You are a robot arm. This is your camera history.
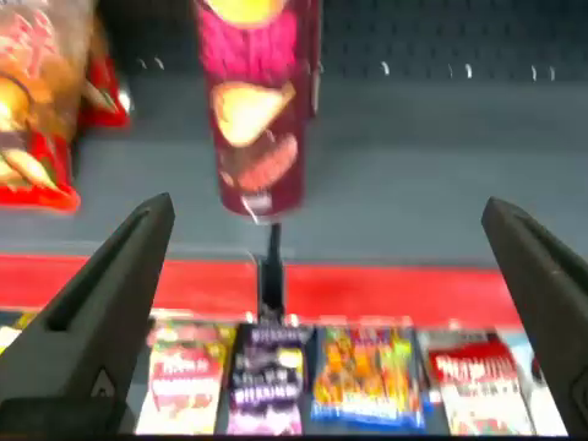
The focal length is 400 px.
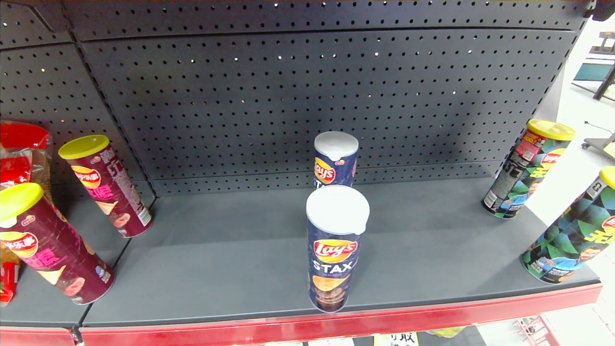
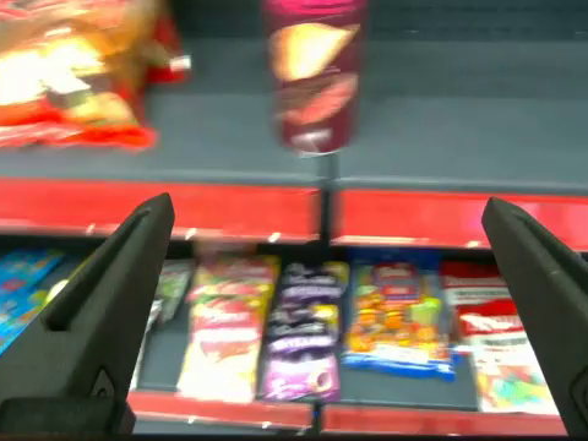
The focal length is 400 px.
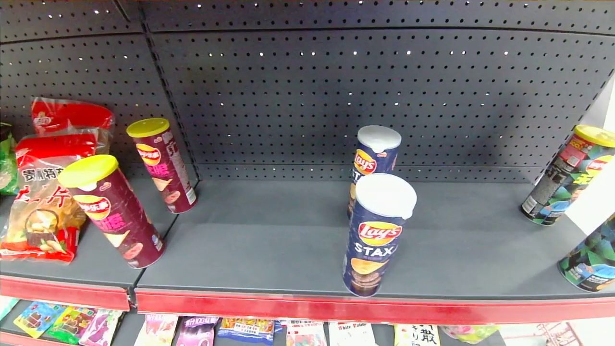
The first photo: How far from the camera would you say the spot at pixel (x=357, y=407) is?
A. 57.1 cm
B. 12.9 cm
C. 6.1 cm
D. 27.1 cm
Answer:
A
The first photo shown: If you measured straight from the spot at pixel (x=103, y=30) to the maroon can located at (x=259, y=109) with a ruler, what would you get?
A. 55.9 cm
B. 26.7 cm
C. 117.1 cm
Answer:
B
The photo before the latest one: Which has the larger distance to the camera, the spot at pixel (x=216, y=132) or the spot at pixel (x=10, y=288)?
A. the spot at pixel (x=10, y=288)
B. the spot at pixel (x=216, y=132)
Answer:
A
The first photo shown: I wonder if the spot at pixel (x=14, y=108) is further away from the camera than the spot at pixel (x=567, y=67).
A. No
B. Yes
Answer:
A
